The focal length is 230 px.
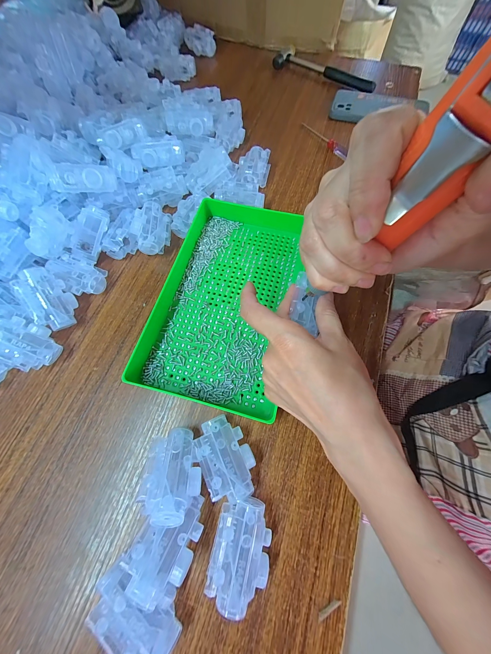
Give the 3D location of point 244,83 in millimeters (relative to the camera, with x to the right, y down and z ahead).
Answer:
(-2, -487, 464)

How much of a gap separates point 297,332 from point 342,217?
0.256ft

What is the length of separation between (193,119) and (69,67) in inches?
9.84

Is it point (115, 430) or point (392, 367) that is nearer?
point (115, 430)

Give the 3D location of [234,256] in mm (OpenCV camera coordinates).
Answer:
(-14, -91, 301)

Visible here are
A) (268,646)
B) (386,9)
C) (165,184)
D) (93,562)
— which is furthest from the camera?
(386,9)

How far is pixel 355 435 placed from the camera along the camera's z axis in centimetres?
14.8

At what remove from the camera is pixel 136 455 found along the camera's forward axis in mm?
229

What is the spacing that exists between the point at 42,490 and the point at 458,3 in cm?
235.5

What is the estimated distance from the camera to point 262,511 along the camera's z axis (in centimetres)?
19.5

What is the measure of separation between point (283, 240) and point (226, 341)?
0.158 meters

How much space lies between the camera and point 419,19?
3.920 ft

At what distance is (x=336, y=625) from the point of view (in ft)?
0.597

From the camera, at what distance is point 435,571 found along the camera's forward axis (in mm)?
137

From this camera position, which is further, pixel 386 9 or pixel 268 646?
pixel 386 9

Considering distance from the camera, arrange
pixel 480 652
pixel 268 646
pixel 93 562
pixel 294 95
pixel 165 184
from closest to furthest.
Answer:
1. pixel 480 652
2. pixel 268 646
3. pixel 93 562
4. pixel 165 184
5. pixel 294 95

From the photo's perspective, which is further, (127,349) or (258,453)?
(127,349)

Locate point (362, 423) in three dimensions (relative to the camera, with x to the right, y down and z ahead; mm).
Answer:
(74, 61, 147)

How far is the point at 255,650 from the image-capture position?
0.580 feet

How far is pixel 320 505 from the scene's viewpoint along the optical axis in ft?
0.694

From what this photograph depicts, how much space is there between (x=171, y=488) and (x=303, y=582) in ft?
0.450

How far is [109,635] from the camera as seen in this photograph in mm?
163

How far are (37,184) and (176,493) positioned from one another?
1.148 feet
